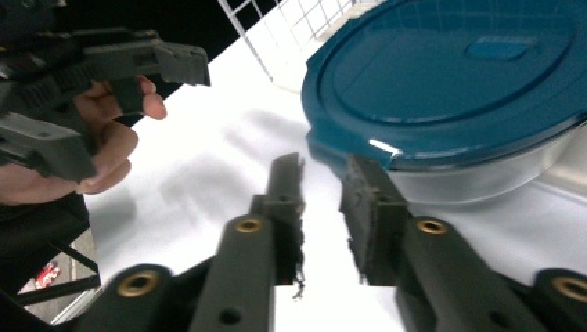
extra camera distance the spot at pixel (110, 89) compared to the spot at pixel (277, 220) (cm) = 14
distance camera to the spot at pixel (179, 245) (cm) = 27
the spot at pixel (83, 158) range from camera (cm) = 13
straight-line distance the spot at pixel (558, 33) to the spot at pixel (280, 187) (cm) = 15
